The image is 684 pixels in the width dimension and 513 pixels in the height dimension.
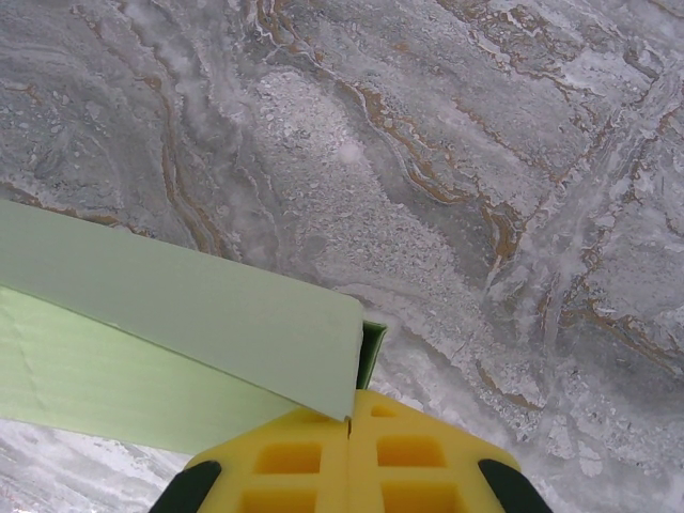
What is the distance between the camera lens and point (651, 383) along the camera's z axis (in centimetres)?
21.4

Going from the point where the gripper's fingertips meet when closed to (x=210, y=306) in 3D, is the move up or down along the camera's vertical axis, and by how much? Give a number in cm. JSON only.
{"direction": "up", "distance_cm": 2.4}

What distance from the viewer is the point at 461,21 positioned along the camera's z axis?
0.818 ft

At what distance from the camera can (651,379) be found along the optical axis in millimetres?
214

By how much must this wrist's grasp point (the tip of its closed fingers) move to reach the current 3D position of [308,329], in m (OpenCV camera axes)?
(-0.009, -0.018, 0.006)

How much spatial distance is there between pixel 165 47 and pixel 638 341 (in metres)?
0.302

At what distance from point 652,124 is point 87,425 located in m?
0.311

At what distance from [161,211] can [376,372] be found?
13.5 cm

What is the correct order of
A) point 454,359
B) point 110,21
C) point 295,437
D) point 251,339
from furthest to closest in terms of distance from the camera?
point 110,21
point 454,359
point 251,339
point 295,437

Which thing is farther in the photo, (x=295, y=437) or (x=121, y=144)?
(x=121, y=144)

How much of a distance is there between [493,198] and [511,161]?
25 mm

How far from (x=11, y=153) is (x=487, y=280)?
0.833ft

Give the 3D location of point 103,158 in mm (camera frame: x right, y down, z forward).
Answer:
(-125, -51, 215)

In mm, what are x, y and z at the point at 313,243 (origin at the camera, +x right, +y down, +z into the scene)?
(-15, -7, 215)

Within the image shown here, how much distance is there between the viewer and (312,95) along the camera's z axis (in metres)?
0.231

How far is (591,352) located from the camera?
0.705 ft

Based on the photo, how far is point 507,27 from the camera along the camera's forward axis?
0.251 meters

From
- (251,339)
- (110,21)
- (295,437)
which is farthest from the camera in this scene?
(110,21)

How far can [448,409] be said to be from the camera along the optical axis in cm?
20.3

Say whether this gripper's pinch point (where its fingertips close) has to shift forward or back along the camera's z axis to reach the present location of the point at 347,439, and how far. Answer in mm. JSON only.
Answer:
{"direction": "back", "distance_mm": 23}

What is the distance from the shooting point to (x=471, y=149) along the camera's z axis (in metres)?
0.233

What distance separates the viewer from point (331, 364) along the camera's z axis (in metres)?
0.090

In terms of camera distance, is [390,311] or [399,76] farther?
[399,76]

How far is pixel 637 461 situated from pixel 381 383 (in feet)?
0.440

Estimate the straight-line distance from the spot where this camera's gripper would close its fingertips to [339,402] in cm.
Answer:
1.6

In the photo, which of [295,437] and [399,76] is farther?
[399,76]

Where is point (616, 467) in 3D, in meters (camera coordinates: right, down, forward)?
(0.135, 0.104, 0.204)
